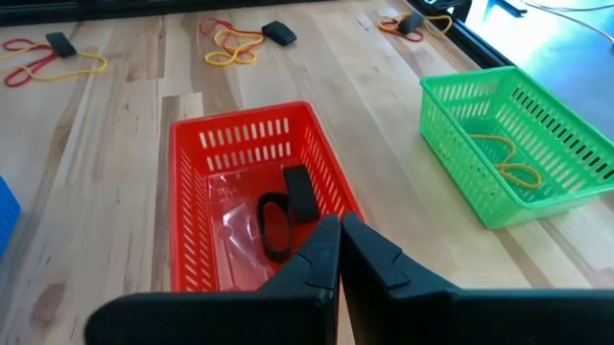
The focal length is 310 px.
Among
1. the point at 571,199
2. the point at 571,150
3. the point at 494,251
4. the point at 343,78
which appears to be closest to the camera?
the point at 571,199

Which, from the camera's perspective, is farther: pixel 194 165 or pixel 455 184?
pixel 455 184

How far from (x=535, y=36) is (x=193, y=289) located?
2.96 m

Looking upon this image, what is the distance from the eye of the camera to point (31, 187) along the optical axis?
269 millimetres

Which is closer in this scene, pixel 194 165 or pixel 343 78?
pixel 194 165

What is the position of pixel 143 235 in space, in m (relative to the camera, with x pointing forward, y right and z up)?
(0.243, -0.133, -0.049)

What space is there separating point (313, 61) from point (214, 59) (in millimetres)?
129

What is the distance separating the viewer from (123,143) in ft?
1.01

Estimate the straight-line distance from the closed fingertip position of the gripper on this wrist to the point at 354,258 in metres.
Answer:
0.03

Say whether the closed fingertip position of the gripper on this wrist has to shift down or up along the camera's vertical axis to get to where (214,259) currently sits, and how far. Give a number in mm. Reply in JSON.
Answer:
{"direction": "down", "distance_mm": 45}

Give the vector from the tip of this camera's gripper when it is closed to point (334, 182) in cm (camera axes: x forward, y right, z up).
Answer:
(11.3, 0.5, 1.1)

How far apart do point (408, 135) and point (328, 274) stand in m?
0.29

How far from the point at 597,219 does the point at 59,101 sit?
547mm

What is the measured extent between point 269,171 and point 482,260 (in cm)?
18.9

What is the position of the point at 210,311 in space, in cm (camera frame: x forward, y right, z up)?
(3.5, -1.1, -1.6)

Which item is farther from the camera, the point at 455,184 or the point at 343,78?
the point at 343,78

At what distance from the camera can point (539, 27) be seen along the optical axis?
2.42 m

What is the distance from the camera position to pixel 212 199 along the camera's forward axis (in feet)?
0.86

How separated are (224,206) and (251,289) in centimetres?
7.5

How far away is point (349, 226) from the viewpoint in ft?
0.30

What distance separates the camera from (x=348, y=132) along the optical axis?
326mm

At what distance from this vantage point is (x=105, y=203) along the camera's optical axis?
261mm

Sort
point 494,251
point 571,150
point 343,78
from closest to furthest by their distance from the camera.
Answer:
point 494,251 < point 571,150 < point 343,78

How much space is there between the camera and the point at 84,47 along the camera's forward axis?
419 millimetres

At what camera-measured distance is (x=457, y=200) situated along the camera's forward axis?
0.27 meters

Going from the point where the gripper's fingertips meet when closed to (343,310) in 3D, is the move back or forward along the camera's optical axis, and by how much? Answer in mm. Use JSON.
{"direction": "forward", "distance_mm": 102}

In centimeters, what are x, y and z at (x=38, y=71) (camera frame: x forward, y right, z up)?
(38.1, -33.8, 12.5)
